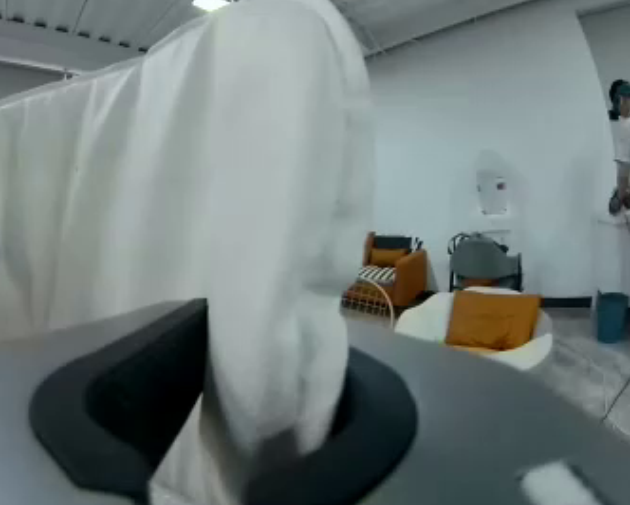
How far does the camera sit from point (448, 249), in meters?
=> 2.237 meters.
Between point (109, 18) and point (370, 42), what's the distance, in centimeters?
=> 276.8 centimeters.
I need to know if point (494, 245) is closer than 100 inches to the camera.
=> Yep.
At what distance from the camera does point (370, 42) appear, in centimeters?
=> 263.7 centimeters.
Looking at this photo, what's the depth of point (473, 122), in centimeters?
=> 250.9 centimeters.
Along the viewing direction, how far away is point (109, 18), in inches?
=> 61.6 inches.
